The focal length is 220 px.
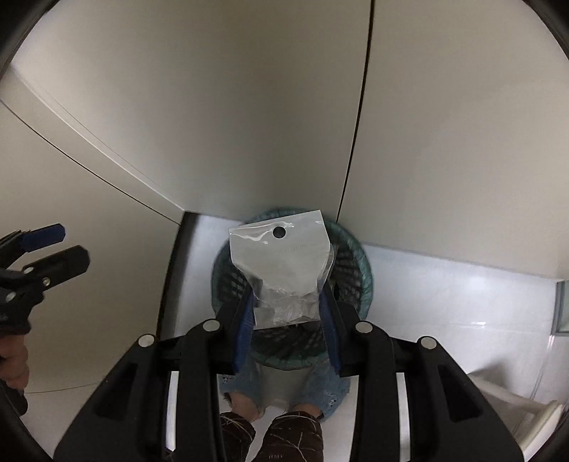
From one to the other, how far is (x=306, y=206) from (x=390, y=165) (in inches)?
7.10

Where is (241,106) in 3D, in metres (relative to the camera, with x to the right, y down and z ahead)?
(-0.040, -0.103, 0.156)

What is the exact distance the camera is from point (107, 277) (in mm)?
356

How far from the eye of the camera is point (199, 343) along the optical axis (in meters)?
0.06

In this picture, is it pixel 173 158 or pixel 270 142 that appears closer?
pixel 270 142

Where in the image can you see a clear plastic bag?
(281, 263)

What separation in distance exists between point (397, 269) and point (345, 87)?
55.2 cm

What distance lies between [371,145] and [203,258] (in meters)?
0.60

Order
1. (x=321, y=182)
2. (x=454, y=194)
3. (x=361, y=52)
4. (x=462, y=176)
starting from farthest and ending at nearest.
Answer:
(x=321, y=182) > (x=454, y=194) > (x=462, y=176) > (x=361, y=52)

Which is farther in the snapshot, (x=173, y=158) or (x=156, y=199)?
(x=156, y=199)

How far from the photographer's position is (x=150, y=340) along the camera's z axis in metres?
0.06

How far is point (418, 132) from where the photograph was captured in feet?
0.44

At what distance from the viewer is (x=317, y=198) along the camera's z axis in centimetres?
31.4

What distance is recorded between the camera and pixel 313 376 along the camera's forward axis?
1.671 ft

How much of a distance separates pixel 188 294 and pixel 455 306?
2.745 ft

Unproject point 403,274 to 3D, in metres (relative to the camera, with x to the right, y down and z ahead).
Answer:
(0.320, 0.120, 0.551)

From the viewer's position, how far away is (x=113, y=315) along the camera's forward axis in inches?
14.66

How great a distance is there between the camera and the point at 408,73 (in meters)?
0.09
